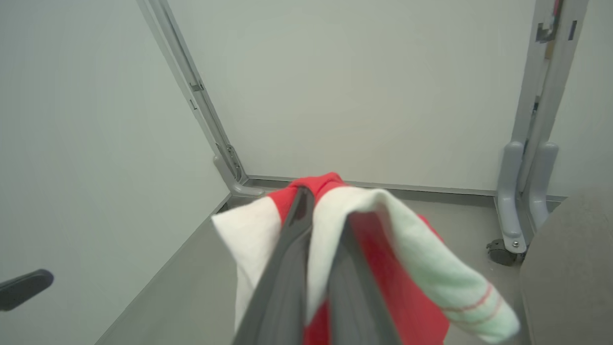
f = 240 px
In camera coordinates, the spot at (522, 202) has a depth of 627 mm.
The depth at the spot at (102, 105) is 592 mm.
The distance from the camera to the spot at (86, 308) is 569 mm.
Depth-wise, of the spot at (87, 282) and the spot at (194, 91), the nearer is the spot at (87, 282).
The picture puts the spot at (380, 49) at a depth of 596 mm.
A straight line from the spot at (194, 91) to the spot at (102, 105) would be 331 mm long.
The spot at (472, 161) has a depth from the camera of 658 mm.
